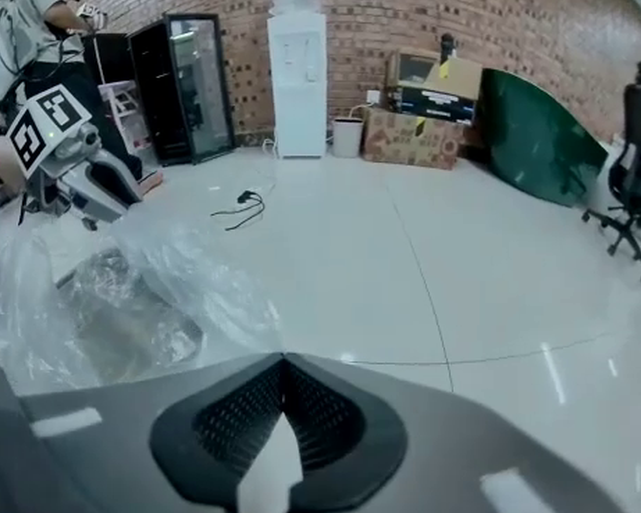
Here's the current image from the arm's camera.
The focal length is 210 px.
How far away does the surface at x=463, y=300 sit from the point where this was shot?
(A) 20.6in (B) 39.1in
A
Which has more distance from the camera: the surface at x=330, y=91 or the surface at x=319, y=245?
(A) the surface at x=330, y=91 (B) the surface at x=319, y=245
A
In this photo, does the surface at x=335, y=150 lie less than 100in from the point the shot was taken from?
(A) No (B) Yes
B
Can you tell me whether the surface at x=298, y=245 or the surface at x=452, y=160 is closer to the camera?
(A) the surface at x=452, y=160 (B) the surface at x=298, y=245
B
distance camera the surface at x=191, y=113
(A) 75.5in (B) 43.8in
B
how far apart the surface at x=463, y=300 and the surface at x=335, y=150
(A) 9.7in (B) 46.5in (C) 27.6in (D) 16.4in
B
